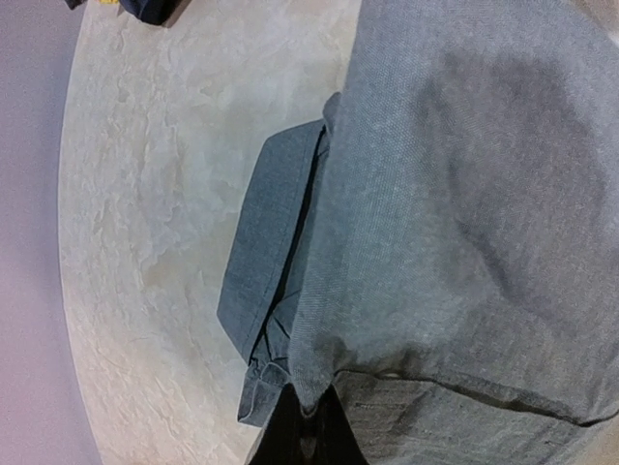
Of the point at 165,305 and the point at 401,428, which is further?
the point at 165,305

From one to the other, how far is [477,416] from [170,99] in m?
0.289

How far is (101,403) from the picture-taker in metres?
0.360

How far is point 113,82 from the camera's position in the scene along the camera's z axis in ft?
0.895

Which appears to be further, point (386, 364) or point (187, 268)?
point (187, 268)

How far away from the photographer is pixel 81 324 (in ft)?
1.130

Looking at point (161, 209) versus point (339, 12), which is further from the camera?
point (161, 209)

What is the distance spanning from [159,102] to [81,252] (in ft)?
0.680

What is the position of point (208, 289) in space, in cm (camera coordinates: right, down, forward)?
(-7.6, 4.7, 24.1)

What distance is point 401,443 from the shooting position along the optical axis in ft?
0.380

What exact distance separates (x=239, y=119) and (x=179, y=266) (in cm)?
12.6

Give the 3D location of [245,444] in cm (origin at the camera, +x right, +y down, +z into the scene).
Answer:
(-5.6, 19.5, 24.9)

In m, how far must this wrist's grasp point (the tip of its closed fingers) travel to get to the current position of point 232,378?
0.176

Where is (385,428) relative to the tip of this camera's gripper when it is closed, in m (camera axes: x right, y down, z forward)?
(0.032, 0.031, 0.024)

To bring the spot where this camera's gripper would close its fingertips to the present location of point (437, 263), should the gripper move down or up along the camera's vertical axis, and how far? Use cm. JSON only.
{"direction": "up", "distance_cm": 4.0}

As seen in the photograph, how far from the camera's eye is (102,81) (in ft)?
0.926

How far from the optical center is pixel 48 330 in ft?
1.183

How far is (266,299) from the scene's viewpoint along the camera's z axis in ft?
0.698

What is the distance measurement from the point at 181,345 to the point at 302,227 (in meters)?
0.167

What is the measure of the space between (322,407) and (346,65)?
0.179m

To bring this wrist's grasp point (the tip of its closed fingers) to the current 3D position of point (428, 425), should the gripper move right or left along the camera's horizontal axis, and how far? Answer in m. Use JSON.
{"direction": "right", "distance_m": 0.050}

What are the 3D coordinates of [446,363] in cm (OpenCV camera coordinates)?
(5.3, 5.2, 11.1)

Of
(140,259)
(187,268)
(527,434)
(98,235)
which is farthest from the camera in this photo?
(98,235)

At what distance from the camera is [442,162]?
106 millimetres

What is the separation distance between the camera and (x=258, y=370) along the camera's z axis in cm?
22.6

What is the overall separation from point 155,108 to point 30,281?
310mm

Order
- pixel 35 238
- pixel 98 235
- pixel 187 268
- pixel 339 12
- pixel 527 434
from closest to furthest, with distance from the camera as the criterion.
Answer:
pixel 527 434
pixel 339 12
pixel 187 268
pixel 98 235
pixel 35 238
